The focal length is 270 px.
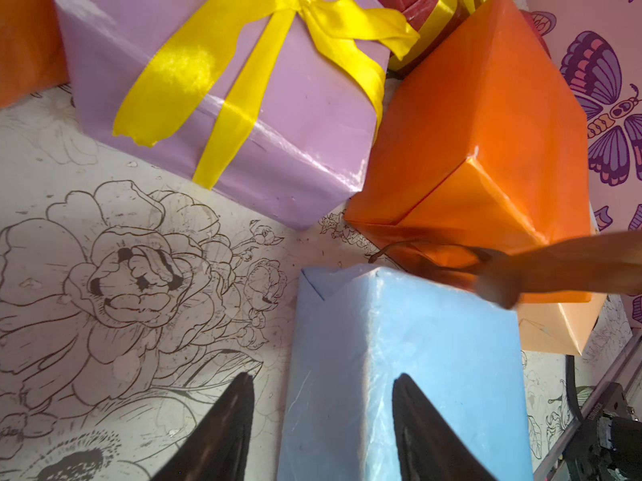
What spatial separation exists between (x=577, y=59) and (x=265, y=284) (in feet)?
2.565

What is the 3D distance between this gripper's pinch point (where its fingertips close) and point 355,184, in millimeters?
85

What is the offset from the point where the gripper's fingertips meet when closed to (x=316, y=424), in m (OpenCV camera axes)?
(-0.004, 0.035, 0.036)

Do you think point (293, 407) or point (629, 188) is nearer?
point (293, 407)

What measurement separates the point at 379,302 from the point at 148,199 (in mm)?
139

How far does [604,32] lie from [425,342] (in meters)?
0.765

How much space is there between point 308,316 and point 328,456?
6.5 cm

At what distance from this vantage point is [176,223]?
16.1 centimetres

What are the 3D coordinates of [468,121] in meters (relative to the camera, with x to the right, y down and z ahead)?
(0.080, -0.060, 0.143)

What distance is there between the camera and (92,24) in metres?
0.090

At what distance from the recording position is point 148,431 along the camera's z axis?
0.138m

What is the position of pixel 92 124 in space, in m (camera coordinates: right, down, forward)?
(-0.113, -0.054, 0.135)

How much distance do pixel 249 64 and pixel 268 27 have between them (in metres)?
0.021

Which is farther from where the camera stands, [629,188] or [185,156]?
[629,188]

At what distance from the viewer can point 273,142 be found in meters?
0.117

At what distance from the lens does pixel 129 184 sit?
0.154 metres

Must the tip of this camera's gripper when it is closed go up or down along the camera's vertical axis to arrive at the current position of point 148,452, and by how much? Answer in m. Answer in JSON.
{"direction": "down", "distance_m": 0.050}

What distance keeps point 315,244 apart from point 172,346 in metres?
0.107

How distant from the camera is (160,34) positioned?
3.86 inches

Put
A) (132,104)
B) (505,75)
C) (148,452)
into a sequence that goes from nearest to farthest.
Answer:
1. (132,104)
2. (148,452)
3. (505,75)

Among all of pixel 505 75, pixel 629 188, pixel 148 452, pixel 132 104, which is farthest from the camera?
pixel 629 188

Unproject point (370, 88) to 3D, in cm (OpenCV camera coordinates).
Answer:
(2.6, -7.7, 14.4)

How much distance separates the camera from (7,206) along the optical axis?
12.9 centimetres

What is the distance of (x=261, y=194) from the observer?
158 millimetres

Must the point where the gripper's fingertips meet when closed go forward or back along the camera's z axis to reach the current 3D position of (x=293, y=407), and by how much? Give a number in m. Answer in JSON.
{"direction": "forward", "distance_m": 0.060}

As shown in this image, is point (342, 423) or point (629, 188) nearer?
point (342, 423)

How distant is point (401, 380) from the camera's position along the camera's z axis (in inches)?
3.48
